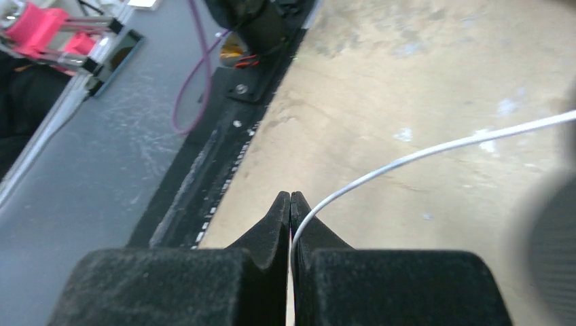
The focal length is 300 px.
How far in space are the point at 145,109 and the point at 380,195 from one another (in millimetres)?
425

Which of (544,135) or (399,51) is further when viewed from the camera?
(399,51)

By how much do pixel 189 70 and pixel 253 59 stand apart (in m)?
0.138

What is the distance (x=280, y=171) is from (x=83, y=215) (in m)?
0.353

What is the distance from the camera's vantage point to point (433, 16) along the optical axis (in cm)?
33.6

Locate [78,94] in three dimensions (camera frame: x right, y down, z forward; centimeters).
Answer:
(-47.1, -16.0, 63.8)

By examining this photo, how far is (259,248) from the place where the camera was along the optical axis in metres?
0.080

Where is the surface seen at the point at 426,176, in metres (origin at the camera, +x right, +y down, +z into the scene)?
(0.123, 0.008, 0.273)

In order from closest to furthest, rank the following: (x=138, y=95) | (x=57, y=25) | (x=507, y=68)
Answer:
1. (x=507, y=68)
2. (x=138, y=95)
3. (x=57, y=25)

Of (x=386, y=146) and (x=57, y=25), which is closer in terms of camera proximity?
(x=386, y=146)

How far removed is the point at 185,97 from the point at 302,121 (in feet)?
0.729

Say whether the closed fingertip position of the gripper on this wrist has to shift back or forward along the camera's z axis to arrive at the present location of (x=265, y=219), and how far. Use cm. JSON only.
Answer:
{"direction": "back", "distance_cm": 4.3}

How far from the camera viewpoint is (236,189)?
365 mm

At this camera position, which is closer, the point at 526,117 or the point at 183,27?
the point at 526,117

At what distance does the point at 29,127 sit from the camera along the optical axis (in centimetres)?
82.9

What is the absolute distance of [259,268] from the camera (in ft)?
0.142

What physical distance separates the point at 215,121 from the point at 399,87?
0.248 meters

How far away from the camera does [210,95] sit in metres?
0.446

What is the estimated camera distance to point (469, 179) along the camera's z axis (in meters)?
0.257

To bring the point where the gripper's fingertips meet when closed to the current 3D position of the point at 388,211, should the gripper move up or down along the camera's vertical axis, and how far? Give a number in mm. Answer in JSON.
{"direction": "down", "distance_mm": 26}

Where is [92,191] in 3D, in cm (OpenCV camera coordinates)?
(-33.4, 4.0, 48.4)

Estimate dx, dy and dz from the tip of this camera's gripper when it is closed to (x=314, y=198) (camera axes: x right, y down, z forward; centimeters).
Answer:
(2.4, 1.7, 16.5)

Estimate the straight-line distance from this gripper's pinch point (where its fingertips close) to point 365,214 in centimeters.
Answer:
15.5

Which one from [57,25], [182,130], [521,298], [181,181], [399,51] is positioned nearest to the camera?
[521,298]

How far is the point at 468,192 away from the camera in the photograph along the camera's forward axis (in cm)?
25.3

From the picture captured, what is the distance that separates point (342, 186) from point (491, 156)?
0.446 feet

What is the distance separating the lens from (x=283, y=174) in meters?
0.343
